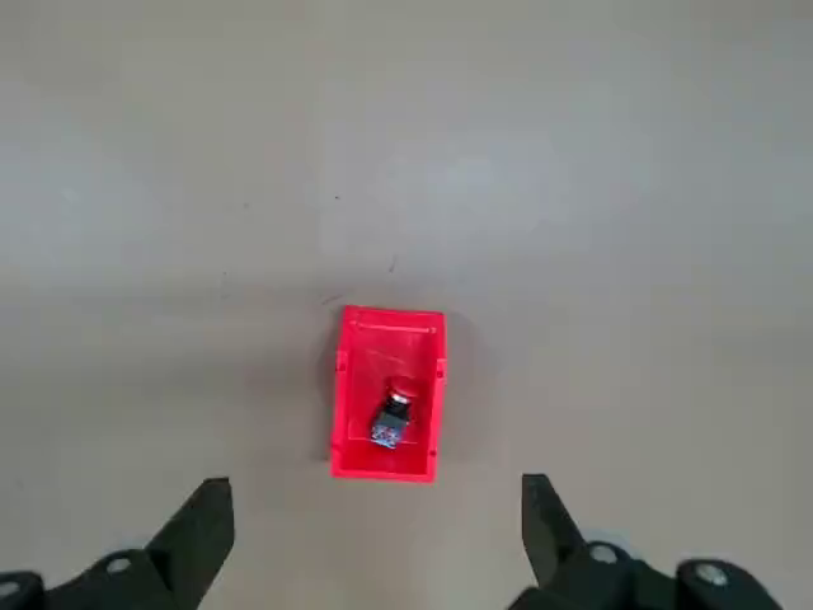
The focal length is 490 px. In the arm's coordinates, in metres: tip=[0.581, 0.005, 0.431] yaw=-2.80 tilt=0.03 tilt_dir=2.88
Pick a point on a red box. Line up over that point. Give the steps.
Red box: pixel (385, 343)
Spot straight below the gripper: (393, 306)
Offset right in the image ≈ -0.010 m
Offset up in the image ≈ -0.042 m
Image right, in the arm's axes = (cos(yaw), sin(yaw)) = (cos(-2.80), sin(-2.80)) = (-0.942, -0.335)
Image up, in the arm's axes = (-sin(yaw), cos(yaw)) = (0.335, -0.942)
Move = offset right * image right + offset up * image up = -0.010 * (-0.942, -0.335) + (-0.042) * (0.335, -0.942) = (-0.005, 0.043) m
New position = tip + move = (0.581, 0.005) + (-0.005, 0.043) = (0.576, 0.048) m
Distance to move = sqrt((-0.005)^2 + 0.043^2) = 0.043 m
Lined up to begin with (within 0.02 m)? 0.043 >= 0.02, so no
